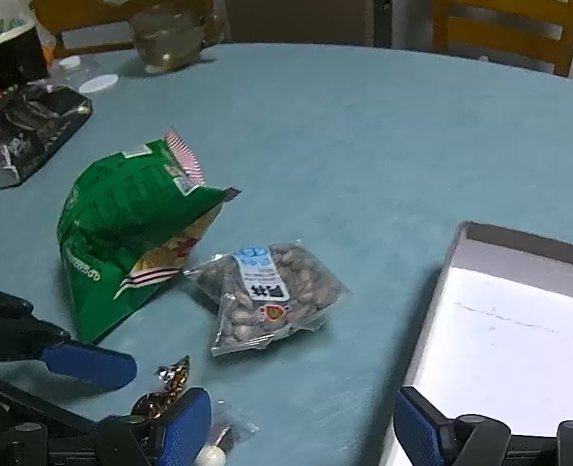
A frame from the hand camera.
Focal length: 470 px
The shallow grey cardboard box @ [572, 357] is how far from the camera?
About 22.2 cm.
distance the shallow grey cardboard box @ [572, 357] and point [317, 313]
About 15.1 cm.
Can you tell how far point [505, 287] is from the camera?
About 26.7 cm.
